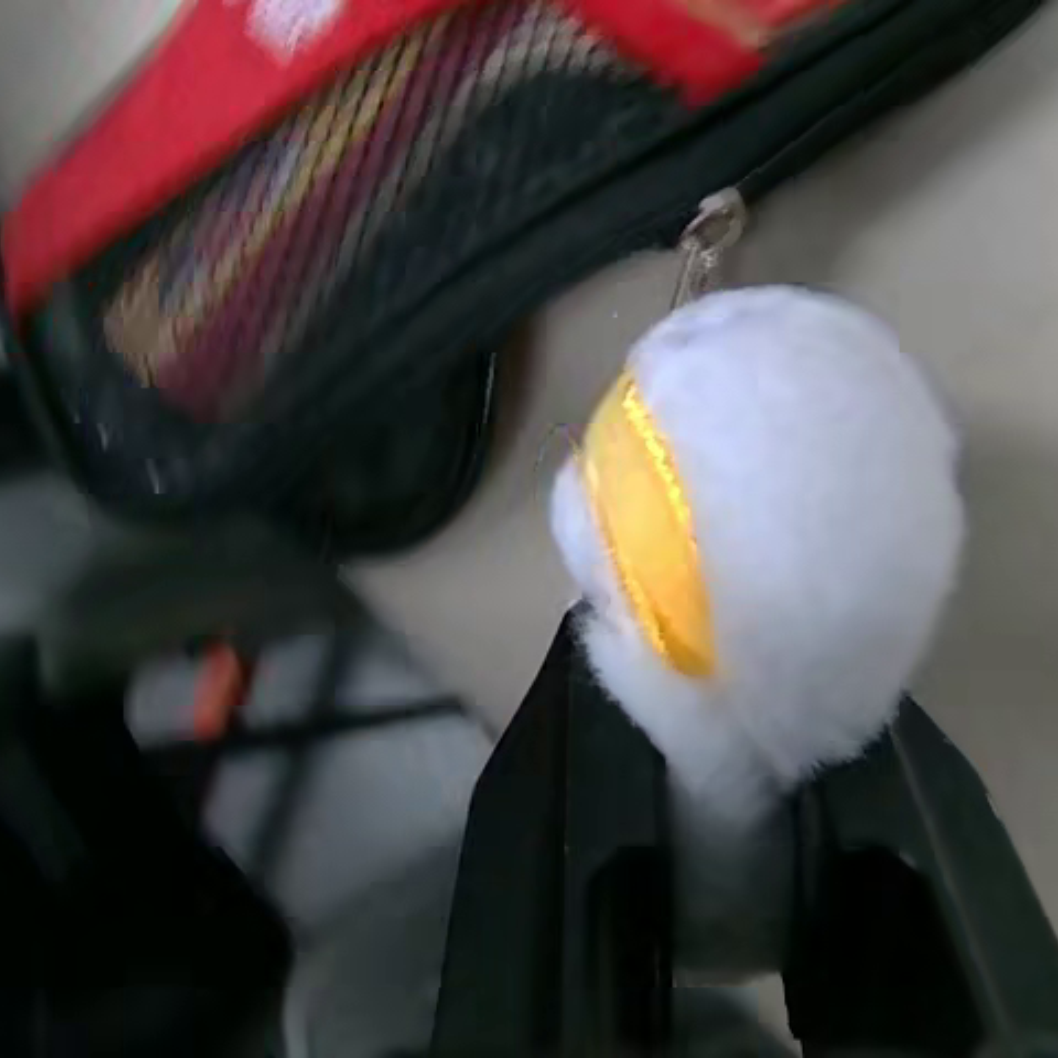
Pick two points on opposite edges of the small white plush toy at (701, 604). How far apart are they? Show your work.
True span ≈ 3.0 cm
Edges: (557, 537), (898, 697)
Span in pixels = sqrt((898 - 557)^2 + (697 - 537)^2) = 377 px
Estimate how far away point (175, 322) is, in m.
0.16
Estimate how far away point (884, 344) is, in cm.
7.3
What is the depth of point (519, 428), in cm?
15.4
